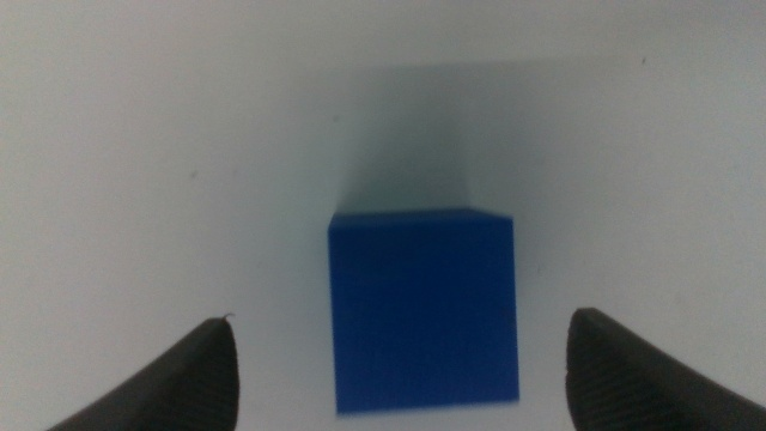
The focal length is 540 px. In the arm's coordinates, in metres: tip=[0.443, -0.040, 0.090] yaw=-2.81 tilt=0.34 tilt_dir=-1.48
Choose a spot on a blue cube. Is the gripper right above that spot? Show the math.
Blue cube: at (424, 297)
Where the gripper would land: (393, 317)
Error right in the image ≈ 0.008 m
Error up in the image ≈ 0.005 m
Image right, in the arm's axes = (cos(yaw), sin(yaw)) = (cos(-2.81), sin(-2.81)) = (-0.946, -0.326)
Image up, in the arm's axes = (-sin(yaw), cos(yaw)) = (0.326, -0.946)
Move = error right × image right + error up × image up = 0.008 × (-0.946, -0.326) + 0.005 × (0.326, -0.946) = (-0.006, -0.007) m
Goal = tip + move = (0.443, -0.040) + (-0.006, -0.007) = (0.437, -0.047) m
Distance to move = √((-0.006)² + (-0.007)²) = 0.009 m
Lined up (within 0.02 m)? 0.009 < 0.02, so yes
